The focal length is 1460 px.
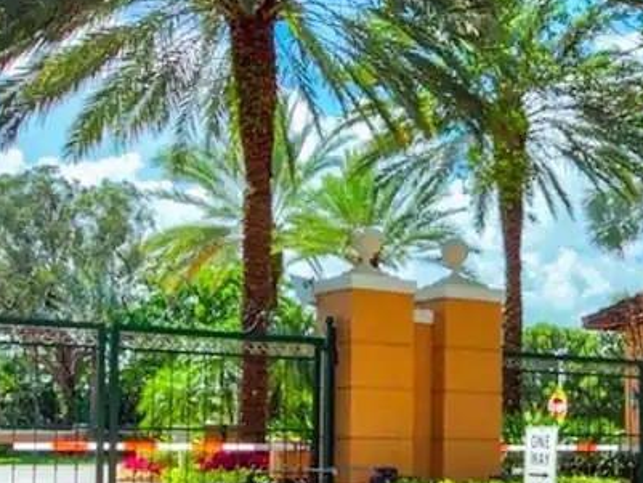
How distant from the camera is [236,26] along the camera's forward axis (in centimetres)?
1882

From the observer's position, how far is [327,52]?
19866mm

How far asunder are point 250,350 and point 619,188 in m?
13.1

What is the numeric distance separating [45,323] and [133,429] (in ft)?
8.92

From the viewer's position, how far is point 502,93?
20385mm

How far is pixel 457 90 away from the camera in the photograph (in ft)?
62.0

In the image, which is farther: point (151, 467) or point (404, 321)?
point (151, 467)

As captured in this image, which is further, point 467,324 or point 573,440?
point 573,440

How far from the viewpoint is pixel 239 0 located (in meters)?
18.4

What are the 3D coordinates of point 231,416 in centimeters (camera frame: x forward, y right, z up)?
(1853, -109, -217)

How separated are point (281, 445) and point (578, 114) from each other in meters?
11.5

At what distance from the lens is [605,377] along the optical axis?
16.6 meters

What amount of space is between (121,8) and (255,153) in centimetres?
243

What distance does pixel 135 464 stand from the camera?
932 inches

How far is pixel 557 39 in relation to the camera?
20.4m

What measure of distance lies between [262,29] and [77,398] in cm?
620

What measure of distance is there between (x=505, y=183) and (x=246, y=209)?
16.1ft

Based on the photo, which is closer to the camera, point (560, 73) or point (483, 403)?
point (483, 403)

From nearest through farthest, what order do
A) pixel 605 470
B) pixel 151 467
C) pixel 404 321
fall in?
pixel 404 321
pixel 605 470
pixel 151 467

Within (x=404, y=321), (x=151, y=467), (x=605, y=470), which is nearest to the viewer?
(x=404, y=321)

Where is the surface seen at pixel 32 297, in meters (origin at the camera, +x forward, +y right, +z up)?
(56.17, -10.55, -2.08)

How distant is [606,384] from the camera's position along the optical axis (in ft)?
56.8

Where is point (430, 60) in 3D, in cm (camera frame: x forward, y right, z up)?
(1915, 143, 237)
